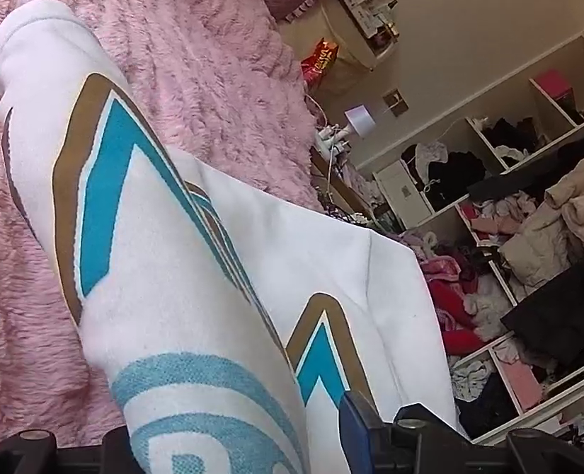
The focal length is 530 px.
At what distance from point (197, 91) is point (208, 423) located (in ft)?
2.928

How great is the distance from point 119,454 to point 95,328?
25mm

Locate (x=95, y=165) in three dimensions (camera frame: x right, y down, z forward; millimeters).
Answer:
(-44, -16, 112)

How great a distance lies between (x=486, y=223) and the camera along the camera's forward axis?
2.517 m

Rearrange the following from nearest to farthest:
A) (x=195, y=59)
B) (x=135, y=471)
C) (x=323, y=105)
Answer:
(x=135, y=471), (x=195, y=59), (x=323, y=105)

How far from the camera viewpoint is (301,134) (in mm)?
1462

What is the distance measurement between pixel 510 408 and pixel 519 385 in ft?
0.341

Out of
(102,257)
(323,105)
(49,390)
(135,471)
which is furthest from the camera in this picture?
(323,105)

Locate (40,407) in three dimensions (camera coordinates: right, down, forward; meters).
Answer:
(-0.148, 0.098, 0.274)

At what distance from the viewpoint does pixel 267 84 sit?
1.465 meters

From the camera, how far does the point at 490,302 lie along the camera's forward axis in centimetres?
230.5

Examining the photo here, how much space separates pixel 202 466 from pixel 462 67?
2.906m

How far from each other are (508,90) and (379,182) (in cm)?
95.6

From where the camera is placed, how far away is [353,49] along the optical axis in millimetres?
2161

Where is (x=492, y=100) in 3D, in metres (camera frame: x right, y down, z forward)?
(1.159, -0.810, 2.859)

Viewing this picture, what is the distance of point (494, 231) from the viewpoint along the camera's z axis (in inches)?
97.22

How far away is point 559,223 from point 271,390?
247.8cm

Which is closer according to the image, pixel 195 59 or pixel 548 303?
pixel 195 59

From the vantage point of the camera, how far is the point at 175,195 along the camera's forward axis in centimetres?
11.4

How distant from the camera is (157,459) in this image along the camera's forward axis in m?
0.082

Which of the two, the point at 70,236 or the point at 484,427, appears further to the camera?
the point at 484,427

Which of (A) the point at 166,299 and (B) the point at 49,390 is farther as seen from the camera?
(B) the point at 49,390

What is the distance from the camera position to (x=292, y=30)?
2000mm
